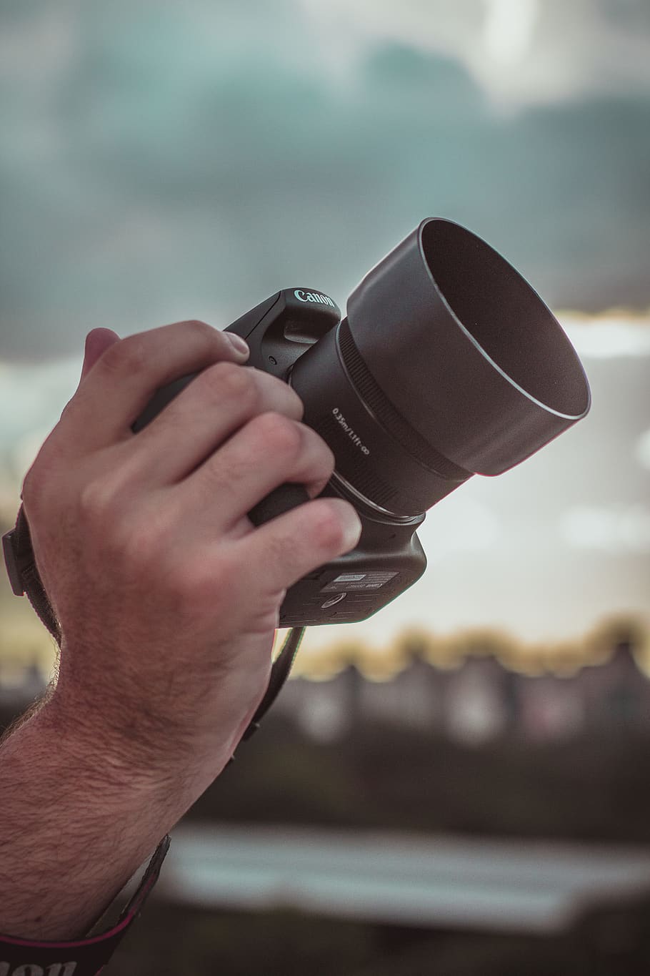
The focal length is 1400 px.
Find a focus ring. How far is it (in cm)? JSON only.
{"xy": [391, 412], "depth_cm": 47.9}
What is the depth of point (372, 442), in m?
0.487
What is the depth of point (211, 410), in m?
0.412
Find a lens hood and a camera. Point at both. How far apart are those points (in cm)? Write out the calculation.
Lens hood: at (466, 350), depth ≈ 44.1 cm
Camera: at (409, 397), depth ≈ 46.7 cm
Difference in the image plane ≈ 2.1 cm
Depth difference = 46.7 - 44.1 = 2.6 cm
Straight-line distance = √(difference in the image plane² + depth difference²) = √(2.1² + 2.6²) = 3.3 cm
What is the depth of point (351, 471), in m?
0.492
